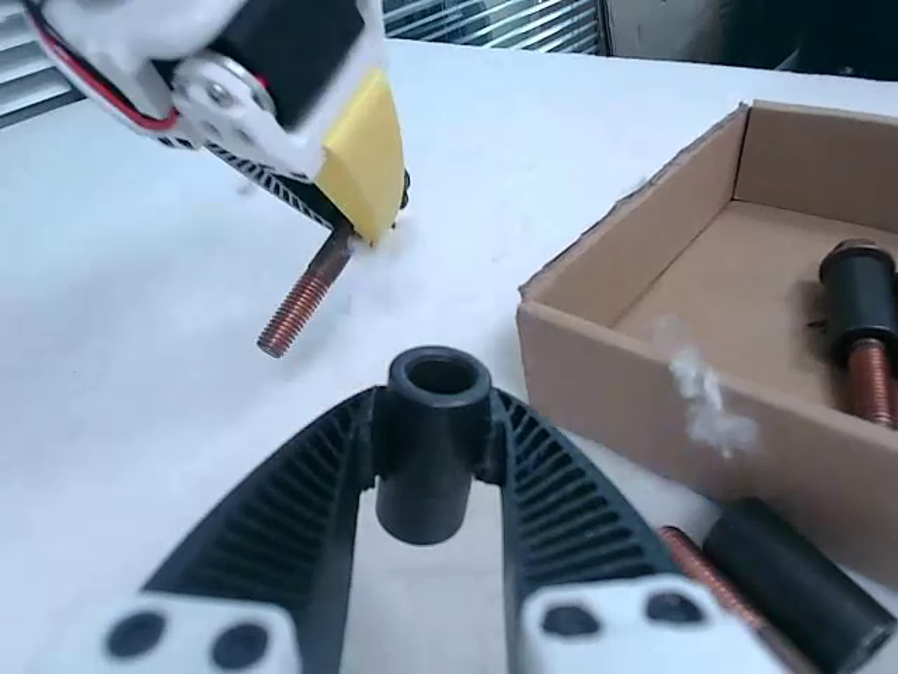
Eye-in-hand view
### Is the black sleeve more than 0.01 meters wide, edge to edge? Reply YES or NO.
YES

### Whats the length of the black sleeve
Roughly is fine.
0.04 meters

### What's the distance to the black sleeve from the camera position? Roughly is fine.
0.12 meters

